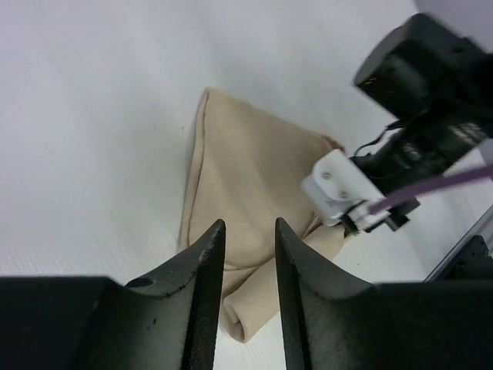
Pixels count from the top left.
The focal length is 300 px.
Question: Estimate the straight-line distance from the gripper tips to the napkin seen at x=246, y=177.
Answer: ~0.201 meters

